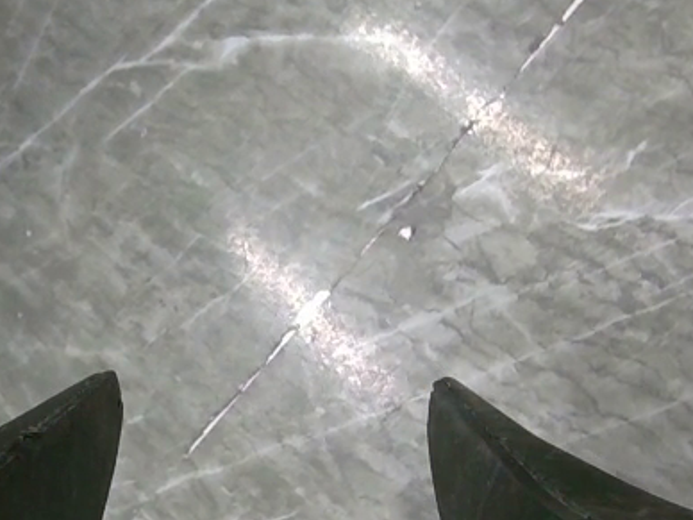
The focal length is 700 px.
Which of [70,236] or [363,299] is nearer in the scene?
[363,299]

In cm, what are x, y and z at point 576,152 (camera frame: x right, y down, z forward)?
(8.5, -4.0, 27.1)

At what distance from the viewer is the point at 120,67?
351 mm

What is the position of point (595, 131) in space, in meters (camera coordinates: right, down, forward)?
(0.091, -0.047, 0.269)

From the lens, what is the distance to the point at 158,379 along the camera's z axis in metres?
0.333

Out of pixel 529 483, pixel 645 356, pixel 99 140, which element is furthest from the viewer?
pixel 99 140

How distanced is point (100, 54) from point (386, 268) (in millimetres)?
189

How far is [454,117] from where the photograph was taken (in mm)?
288

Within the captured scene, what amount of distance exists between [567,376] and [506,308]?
0.034m

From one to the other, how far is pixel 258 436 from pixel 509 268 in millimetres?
132

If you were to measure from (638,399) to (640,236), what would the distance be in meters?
0.059

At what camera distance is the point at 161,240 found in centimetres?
33.6

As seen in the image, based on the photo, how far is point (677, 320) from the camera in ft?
0.836

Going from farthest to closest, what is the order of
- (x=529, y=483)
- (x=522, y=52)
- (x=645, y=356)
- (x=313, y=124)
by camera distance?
(x=313, y=124) > (x=522, y=52) > (x=645, y=356) > (x=529, y=483)

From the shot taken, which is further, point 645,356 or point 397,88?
point 397,88

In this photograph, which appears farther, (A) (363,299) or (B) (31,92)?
(B) (31,92)

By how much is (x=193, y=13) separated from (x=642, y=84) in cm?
20.1

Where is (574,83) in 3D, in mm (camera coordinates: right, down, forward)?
(84, -66, 273)

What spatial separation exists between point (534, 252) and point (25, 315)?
10.39 inches

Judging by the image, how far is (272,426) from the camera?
30.9 cm

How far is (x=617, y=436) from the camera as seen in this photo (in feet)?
0.850

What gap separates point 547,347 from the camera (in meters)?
0.270

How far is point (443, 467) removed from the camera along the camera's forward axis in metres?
0.130
